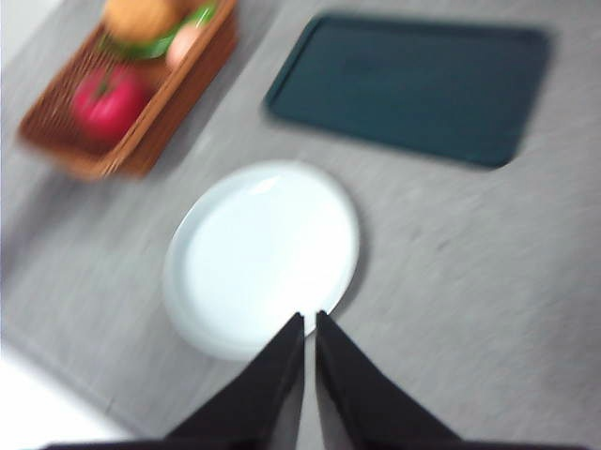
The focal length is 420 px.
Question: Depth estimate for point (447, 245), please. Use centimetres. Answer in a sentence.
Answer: Point (447, 245) appears at a camera distance of 35.1 cm.

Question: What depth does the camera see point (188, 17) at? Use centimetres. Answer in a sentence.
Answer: From where the picture was taken, point (188, 17) is about 55.2 cm away.

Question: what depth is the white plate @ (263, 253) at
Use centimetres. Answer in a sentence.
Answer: From the lens, the white plate @ (263, 253) is about 39.9 cm away.

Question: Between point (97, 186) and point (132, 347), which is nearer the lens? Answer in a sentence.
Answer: Of point (132, 347) and point (97, 186), the one in front from the camera's view is point (132, 347).

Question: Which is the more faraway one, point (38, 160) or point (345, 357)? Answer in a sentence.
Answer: Between point (38, 160) and point (345, 357), the greater distance from the camera belongs to point (38, 160).

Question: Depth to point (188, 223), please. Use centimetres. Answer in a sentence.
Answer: The scene depth at point (188, 223) is 42.8 cm.

